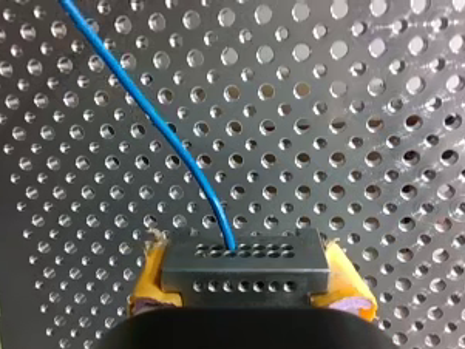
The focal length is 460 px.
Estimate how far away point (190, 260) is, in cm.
12.3
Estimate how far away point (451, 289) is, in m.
0.286
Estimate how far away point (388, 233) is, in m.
0.281
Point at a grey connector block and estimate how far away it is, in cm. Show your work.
Pixel: (268, 274)
Edge pixels: (162, 272), (327, 267)
Size in the image = √((327 − 162)² + (272 − 267)²) = 165 px
Actual size ≈ 4.2 cm
Distance from the camera = focal length × actual size / size in the image = 460 × 4.2 / 165 = 11.7 cm
